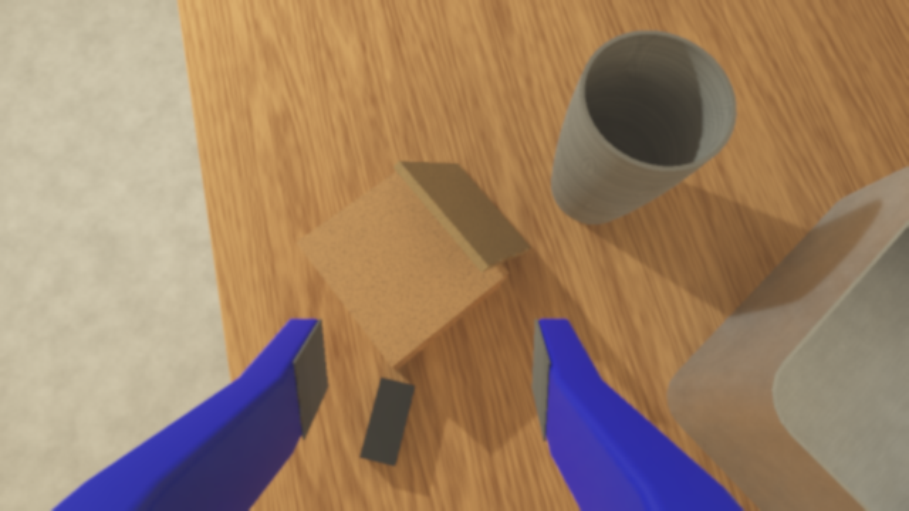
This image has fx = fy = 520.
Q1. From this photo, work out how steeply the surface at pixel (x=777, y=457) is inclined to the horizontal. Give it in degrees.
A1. 90

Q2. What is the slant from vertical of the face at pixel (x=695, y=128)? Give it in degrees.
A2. 4

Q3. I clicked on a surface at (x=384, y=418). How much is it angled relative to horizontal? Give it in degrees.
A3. 0

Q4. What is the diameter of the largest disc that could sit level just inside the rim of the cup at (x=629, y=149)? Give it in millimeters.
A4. 88

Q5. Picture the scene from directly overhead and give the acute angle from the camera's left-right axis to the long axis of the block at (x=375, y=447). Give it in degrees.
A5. 77

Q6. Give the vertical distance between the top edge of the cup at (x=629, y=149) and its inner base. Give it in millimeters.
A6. 128

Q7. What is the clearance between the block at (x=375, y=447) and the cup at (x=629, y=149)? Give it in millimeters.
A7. 176

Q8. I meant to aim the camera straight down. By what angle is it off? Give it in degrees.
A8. 16

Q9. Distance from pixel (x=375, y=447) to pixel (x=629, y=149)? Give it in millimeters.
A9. 298

